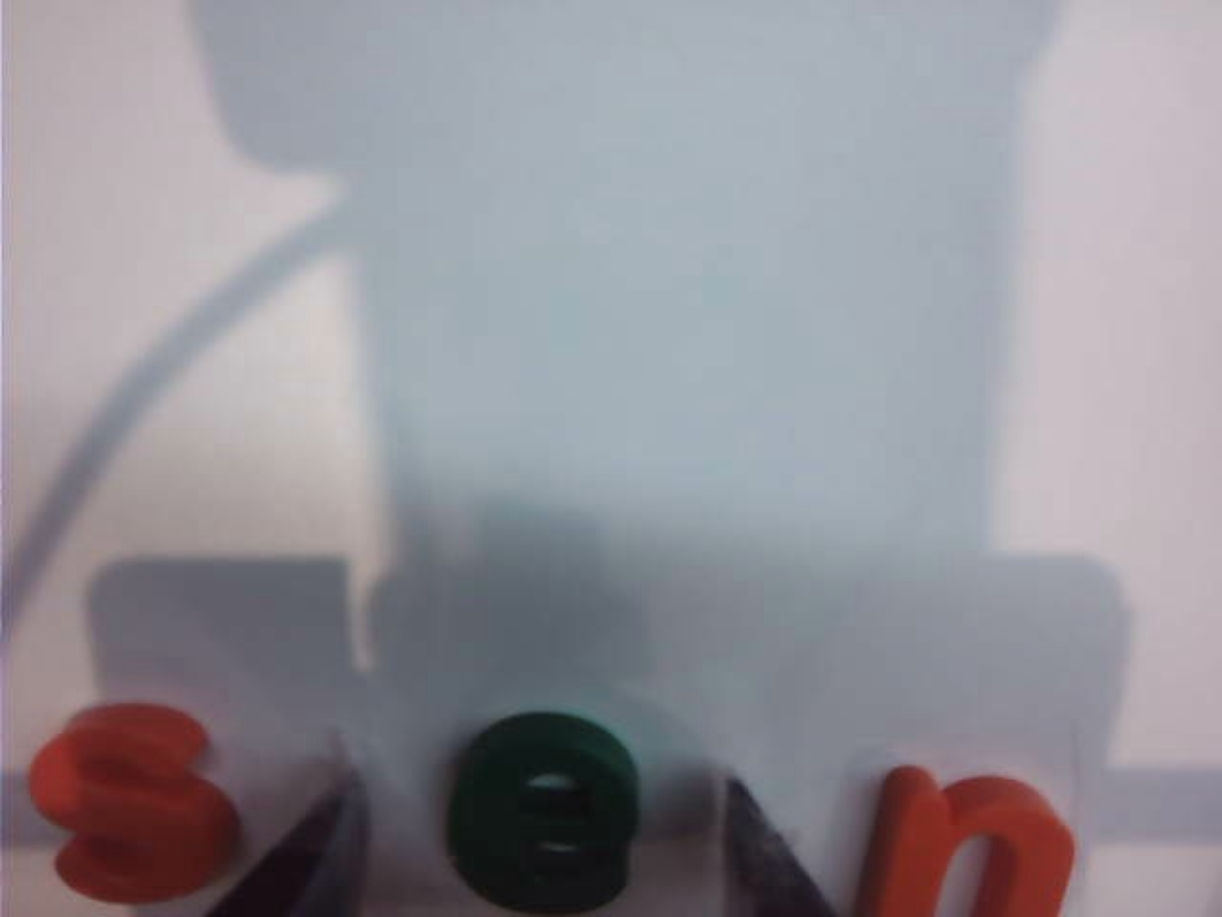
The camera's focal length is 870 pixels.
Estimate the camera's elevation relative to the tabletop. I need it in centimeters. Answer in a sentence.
The camera is at 9.2 cm.
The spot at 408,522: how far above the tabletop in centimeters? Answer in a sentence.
It's 0.0 cm up.
